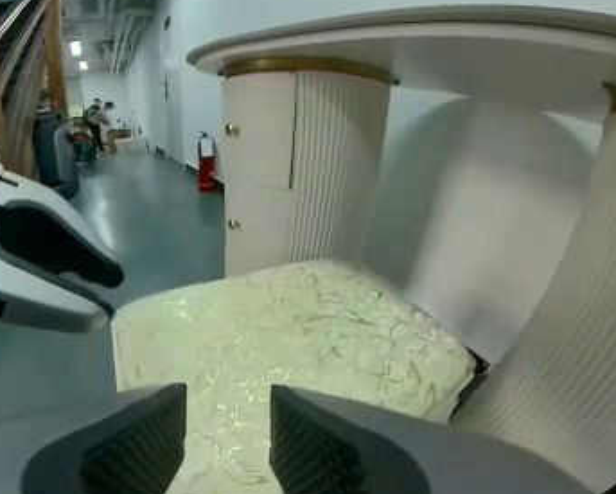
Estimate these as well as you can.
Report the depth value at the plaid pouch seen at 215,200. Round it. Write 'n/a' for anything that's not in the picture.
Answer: n/a
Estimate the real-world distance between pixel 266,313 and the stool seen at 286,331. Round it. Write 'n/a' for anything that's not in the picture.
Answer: My estimate is 0.03 meters.
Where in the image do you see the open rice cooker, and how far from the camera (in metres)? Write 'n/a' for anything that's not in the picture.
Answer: n/a
